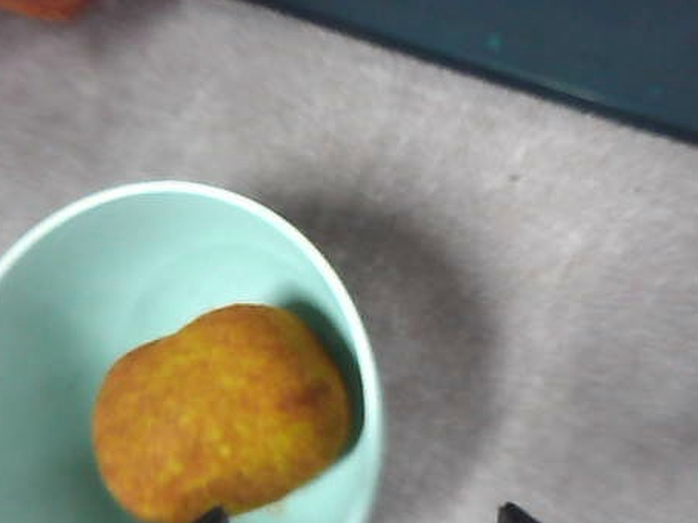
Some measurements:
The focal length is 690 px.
Q1. How wide is the golden fruit where the fingers would close on it? A rough figure will do.
A1. 3 inches

